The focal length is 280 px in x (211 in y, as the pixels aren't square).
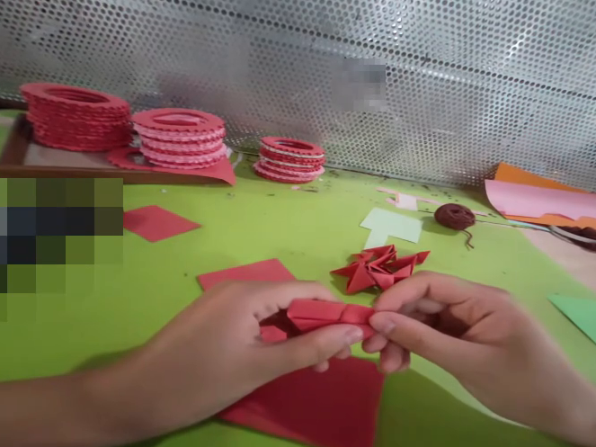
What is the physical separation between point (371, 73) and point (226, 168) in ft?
3.841

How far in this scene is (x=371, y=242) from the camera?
0.337 m

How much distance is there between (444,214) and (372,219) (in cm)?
10.4

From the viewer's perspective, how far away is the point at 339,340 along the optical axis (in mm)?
126

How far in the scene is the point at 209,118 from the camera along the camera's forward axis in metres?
0.434

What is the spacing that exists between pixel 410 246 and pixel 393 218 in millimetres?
79

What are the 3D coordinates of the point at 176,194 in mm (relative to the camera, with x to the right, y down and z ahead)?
(-155, -49, 382)

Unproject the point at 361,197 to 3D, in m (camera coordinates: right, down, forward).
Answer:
(0.109, -0.058, 0.477)

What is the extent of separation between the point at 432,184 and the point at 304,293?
0.618 meters

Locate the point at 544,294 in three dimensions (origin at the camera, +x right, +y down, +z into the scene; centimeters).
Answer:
(26.5, 10.2, 28.2)

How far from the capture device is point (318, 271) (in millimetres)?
268

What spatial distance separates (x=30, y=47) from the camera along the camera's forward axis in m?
1.454

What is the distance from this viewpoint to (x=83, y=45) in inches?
54.78

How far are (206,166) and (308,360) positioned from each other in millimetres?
388

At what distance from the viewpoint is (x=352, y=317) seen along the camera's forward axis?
0.447 ft

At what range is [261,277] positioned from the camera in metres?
0.250

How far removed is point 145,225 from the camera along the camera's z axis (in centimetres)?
30.5
